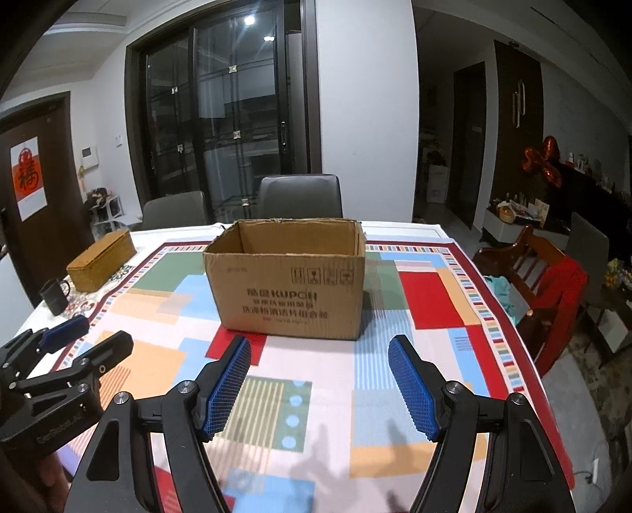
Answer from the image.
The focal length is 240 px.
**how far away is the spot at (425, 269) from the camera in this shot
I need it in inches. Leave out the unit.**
21.3

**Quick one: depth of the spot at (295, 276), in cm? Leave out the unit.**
31.8

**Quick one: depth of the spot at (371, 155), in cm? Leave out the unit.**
131.8

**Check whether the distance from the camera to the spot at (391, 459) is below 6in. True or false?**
False.

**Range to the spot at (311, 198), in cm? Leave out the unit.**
101.7

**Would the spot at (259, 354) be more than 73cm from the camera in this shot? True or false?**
False.

